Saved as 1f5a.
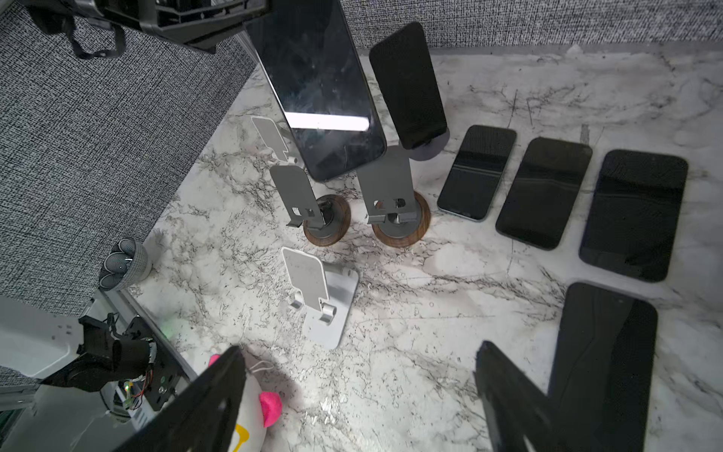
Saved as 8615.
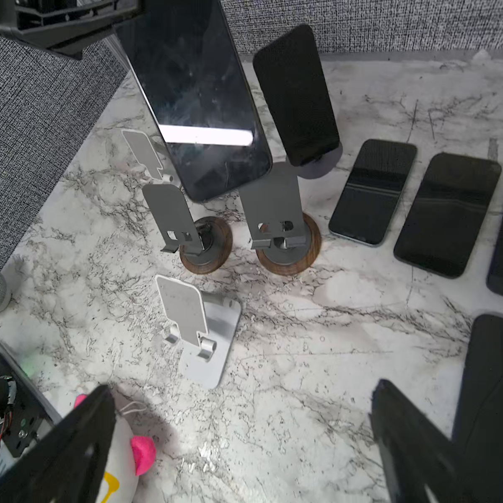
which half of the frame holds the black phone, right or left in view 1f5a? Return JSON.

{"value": "right"}

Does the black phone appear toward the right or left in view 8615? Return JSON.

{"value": "right"}

